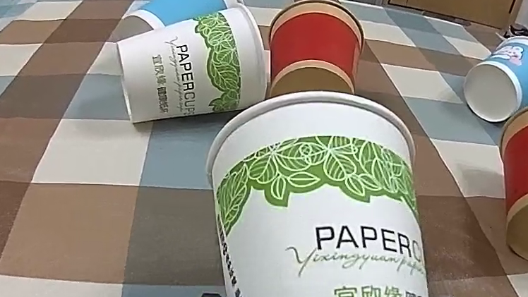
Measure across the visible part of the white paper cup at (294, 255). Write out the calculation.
Actual size ≈ 5.9 cm
Opposite edges: (221, 263), (423, 242)
Size in pixels = √((423 - 221)² + (263 - 242)²) = 203 px
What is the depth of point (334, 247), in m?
0.111
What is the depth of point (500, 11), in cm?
273.5
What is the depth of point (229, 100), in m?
0.275
